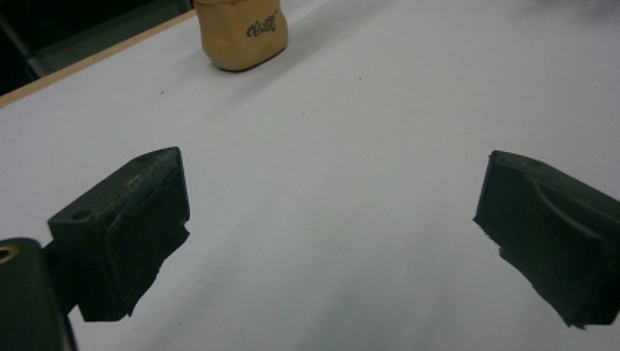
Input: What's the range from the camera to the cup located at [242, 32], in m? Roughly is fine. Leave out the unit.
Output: 0.27
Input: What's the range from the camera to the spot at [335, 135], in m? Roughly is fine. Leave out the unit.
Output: 0.22
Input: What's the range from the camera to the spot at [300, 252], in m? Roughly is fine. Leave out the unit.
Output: 0.16
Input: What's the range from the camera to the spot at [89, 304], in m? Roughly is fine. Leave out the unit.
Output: 0.07
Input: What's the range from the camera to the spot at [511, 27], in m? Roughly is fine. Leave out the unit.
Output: 0.29
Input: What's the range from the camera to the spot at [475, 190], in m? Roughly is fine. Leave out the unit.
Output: 0.17
